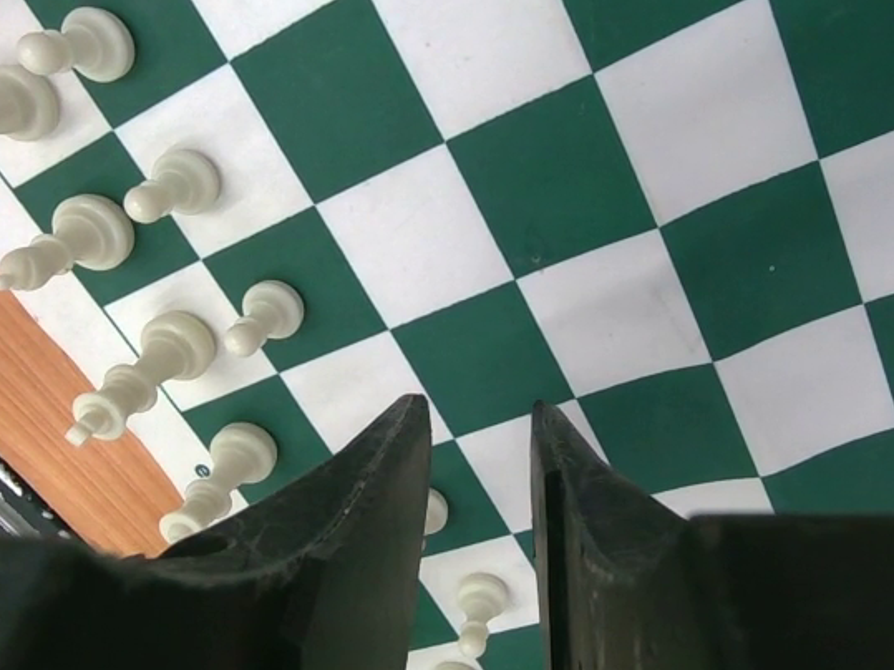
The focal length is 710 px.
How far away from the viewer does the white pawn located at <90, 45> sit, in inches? About 6.1 in.
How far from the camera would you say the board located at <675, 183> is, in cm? 15.9 cm or so.
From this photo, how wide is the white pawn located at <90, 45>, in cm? About 1.4 cm across.
